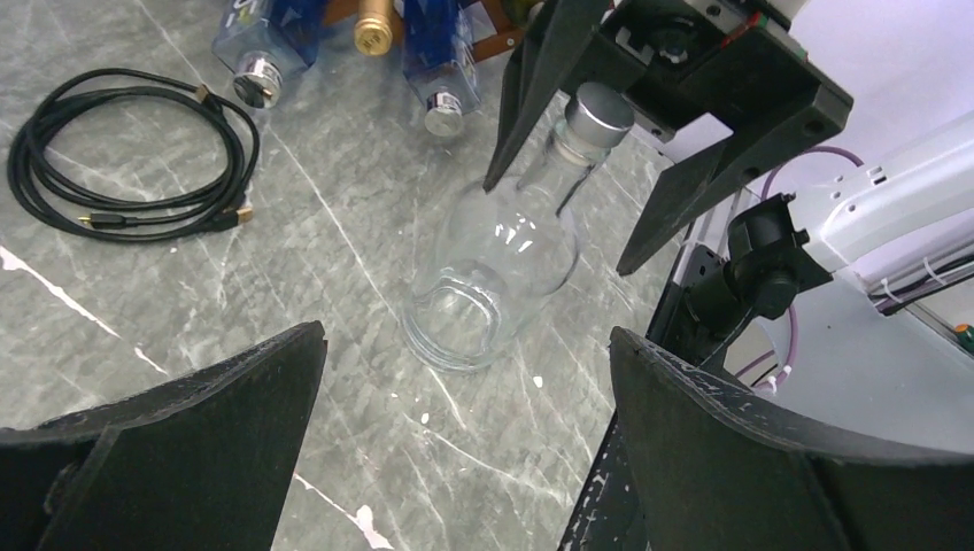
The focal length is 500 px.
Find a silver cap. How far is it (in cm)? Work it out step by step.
Pixel: (600, 117)
Edge pixels: (572, 99), (627, 133)
Apparent size = √((627 − 572)² + (133 − 99)²) = 65 px
Real size ≈ 3.0 cm
Distance from the camera = focal length × real size ÷ apparent size = 500 × 3.0 ÷ 65 = 23.1 cm
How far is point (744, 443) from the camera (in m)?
0.071
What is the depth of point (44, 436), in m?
0.063
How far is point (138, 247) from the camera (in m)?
0.361
